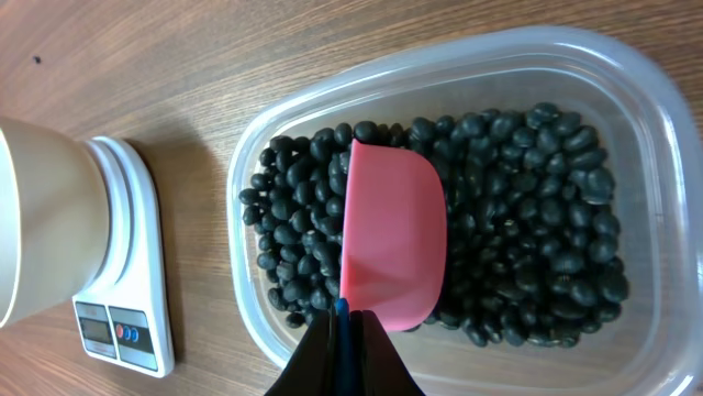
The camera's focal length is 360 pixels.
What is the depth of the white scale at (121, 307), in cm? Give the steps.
Actual span ≈ 21.3 cm
Edge pixels: (103, 138), (127, 368)
Span in pixels = √((127 − 103)² + (368 − 138)²) = 231 px
Depth = focal length × actual span ÷ span in pixels = 360 × 21.3 ÷ 231 = 33.2 cm
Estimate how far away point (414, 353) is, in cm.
19.5
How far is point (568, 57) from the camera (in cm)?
9.4
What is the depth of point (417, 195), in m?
0.129
